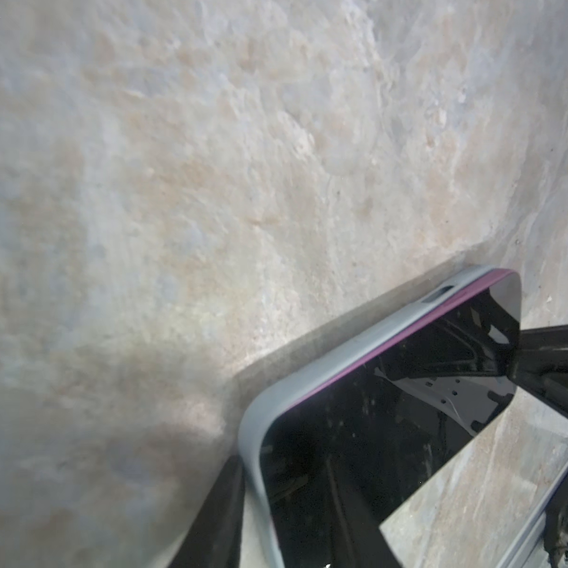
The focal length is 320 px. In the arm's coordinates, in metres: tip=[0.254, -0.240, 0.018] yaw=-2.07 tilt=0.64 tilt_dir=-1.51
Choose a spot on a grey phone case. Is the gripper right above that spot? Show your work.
Grey phone case: pixel (253, 443)
Going straight down, the gripper lands at: (282, 475)
Offset right in the picture ≈ -0.009 m
Offset up in the picture ≈ 0.014 m
Picture right, in the arm's axes = (cos(yaw), sin(yaw)) = (cos(-2.07), sin(-2.07)) = (-0.479, -0.878)
Picture up, in the arm's axes = (-sin(yaw), cos(yaw)) = (0.878, -0.479)
Move = offset right * picture right + offset up * picture up = -0.009 * (-0.479, -0.878) + 0.014 * (0.878, -0.479) = (0.017, 0.001) m
New position = tip + move = (0.254, -0.240) + (0.017, 0.001) = (0.271, -0.239) m
Distance to move = sqrt(0.017^2 + 0.001^2) = 0.017 m
Lined up (within 0.02 m)? 0.017 < 0.02, so yes
